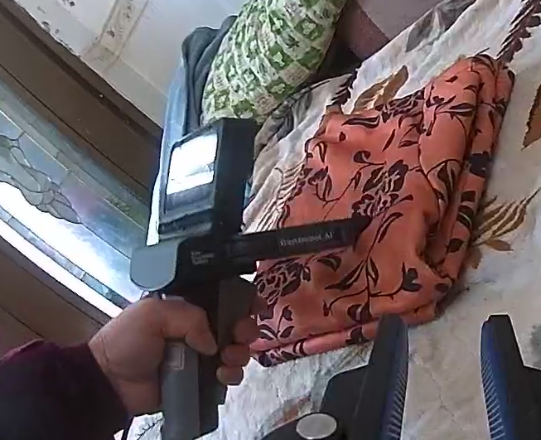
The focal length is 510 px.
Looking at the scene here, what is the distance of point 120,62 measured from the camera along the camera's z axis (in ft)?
5.220

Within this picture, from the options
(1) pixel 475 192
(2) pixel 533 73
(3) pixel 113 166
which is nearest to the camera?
(1) pixel 475 192

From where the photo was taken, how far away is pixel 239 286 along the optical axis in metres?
0.354

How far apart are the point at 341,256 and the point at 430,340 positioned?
3.84 inches

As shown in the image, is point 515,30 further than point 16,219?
No

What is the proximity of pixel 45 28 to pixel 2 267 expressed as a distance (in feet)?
2.490

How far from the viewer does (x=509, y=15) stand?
496 millimetres

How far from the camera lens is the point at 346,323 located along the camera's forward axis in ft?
1.135

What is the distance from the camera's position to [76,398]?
0.333 meters

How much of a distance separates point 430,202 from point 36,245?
1258 mm

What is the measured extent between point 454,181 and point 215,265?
6.88 inches

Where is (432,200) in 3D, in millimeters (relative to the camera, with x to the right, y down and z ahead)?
(105, -13, 321)

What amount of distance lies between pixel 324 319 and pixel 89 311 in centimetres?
112.0

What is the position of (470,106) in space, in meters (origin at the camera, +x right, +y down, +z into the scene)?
(0.156, -0.091, 0.375)

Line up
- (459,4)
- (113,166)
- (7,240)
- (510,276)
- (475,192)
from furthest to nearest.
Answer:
(113,166) > (7,240) > (459,4) > (475,192) > (510,276)

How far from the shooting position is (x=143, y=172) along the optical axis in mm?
1558

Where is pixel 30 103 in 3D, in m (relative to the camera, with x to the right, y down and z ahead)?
(-0.759, -0.324, 1.413)

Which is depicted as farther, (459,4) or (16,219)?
(16,219)

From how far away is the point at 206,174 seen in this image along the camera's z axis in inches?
13.84

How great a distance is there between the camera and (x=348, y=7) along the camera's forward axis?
789mm

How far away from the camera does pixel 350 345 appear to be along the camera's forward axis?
0.370 meters

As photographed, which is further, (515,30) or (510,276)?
(515,30)

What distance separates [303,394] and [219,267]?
0.130 meters
